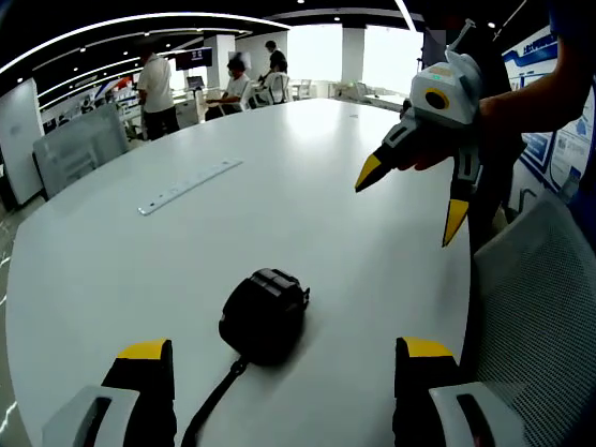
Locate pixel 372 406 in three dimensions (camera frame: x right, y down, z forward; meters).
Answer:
(0.073, 0.175, 0.158)

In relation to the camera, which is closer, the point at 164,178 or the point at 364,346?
the point at 364,346

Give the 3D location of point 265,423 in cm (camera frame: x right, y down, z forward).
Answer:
(-2.9, 18.2, 14.6)

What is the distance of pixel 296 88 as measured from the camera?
487.4cm

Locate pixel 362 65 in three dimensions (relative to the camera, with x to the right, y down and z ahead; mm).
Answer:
(1583, -3834, 4409)

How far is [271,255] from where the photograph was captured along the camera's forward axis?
318 mm

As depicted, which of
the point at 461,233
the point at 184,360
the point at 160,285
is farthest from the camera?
the point at 461,233

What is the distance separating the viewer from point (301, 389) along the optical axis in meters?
0.18

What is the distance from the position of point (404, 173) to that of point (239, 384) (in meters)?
0.61

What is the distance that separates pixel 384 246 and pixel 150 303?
0.35 metres

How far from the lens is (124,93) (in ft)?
12.11

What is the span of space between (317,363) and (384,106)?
335.1cm

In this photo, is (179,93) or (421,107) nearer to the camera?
(421,107)

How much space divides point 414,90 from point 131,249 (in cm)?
46.7

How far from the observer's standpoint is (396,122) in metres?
1.19

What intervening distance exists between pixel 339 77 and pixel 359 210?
225.22 inches

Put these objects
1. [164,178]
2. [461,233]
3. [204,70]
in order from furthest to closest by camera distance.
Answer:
[204,70]
[164,178]
[461,233]

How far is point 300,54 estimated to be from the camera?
4805mm

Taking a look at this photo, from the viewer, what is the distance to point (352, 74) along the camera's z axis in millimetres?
4629

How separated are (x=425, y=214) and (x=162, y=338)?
1.607ft

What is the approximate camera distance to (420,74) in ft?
0.56

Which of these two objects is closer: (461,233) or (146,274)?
(146,274)

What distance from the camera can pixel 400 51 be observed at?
12.406ft
